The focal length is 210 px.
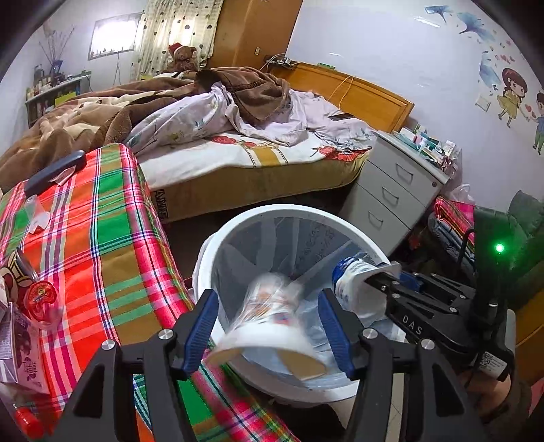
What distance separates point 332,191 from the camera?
110.6 centimetres

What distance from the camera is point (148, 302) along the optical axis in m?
0.153

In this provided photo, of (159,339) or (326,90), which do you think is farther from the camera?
(326,90)

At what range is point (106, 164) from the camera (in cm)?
26.7

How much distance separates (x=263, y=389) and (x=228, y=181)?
55.5cm

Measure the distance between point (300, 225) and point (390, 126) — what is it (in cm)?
115.5

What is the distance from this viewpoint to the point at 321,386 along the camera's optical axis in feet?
0.449

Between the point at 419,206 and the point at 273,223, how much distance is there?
0.809 meters

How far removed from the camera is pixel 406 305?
116 mm

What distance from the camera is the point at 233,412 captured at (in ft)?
0.364

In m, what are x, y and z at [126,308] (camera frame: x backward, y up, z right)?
(-0.142, -0.060, -0.123)

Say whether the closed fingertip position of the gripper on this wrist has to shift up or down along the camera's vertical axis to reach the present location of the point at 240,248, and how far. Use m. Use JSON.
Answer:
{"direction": "up", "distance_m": 0.022}

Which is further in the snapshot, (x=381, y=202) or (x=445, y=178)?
(x=381, y=202)

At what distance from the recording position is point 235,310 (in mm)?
238

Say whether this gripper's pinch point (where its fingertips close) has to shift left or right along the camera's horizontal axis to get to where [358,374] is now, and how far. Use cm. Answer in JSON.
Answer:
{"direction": "right", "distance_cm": 3.4}

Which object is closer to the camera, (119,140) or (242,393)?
(242,393)

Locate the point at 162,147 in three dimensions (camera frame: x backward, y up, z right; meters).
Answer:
(-0.534, 0.278, -0.328)

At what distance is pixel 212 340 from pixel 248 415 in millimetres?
66

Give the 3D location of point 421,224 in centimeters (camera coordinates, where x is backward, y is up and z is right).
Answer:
(-79.5, 6.8, 71.3)

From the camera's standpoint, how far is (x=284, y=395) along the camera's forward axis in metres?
0.122

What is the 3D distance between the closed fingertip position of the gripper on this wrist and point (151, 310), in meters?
0.105

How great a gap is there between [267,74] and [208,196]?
0.867 meters

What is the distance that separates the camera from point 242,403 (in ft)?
0.387

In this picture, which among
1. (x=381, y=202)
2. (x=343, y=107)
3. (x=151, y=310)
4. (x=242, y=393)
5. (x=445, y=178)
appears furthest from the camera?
(x=343, y=107)

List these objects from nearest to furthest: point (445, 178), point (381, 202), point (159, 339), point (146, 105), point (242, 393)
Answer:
point (159, 339), point (242, 393), point (146, 105), point (445, 178), point (381, 202)

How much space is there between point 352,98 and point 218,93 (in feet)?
3.127

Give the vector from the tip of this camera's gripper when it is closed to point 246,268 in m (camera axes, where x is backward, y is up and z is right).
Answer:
(-0.161, -0.007, -0.032)
